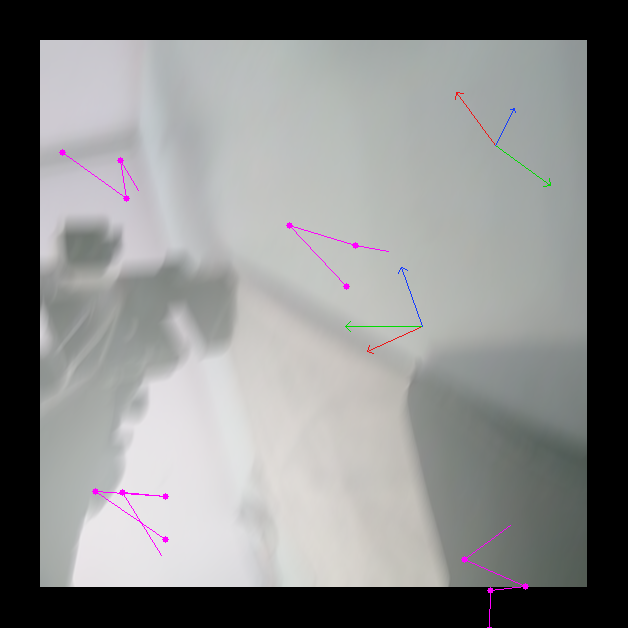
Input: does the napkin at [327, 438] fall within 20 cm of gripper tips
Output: Yes.
